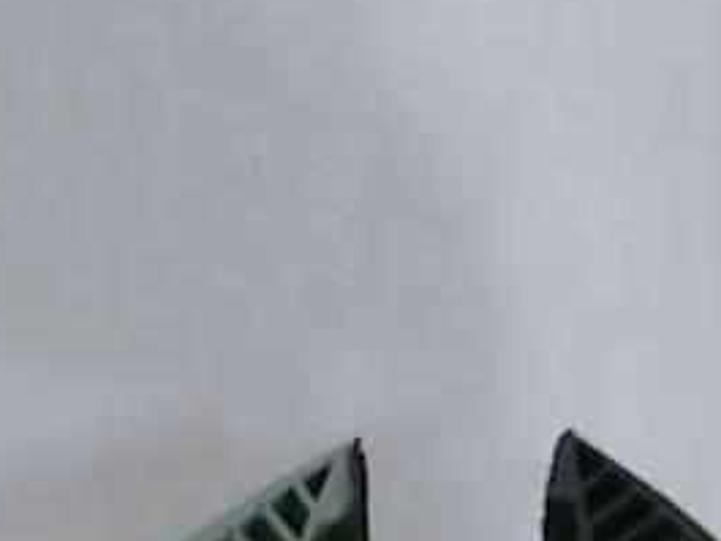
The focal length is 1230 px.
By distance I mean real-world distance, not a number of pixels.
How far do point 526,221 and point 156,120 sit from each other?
41 millimetres

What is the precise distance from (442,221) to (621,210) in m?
0.020

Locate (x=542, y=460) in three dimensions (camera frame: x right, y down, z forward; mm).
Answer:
(20, 21, 135)

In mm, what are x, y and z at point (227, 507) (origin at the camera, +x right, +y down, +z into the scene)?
(-15, 26, 136)

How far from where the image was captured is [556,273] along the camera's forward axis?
13.3 cm

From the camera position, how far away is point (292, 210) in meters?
0.132

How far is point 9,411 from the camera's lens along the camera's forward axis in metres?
0.135

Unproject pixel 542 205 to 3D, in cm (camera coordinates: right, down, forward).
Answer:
(2.0, -0.7, 13.2)

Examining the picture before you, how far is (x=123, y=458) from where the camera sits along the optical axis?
136mm

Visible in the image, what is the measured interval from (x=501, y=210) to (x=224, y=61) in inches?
1.31

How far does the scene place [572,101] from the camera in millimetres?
130

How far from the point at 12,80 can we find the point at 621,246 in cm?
6.7

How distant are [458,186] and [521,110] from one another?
11 millimetres

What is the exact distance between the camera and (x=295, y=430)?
13.5 cm

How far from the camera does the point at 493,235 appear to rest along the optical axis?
132 millimetres

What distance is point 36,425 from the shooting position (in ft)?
0.443

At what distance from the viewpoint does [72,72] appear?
130 mm
